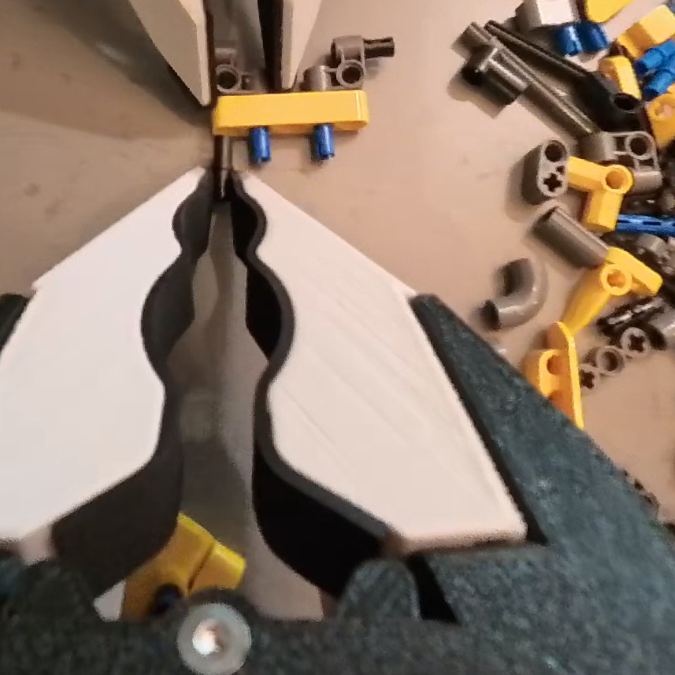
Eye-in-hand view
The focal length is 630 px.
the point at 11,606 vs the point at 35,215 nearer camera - The point at 11,606.
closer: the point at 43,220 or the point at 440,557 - The point at 440,557.
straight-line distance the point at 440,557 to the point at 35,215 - 12.3 cm.
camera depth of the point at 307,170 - 15.9 cm.
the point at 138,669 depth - 5.3 cm.
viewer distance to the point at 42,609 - 5.8 cm.
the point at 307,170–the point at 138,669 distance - 12.7 cm.
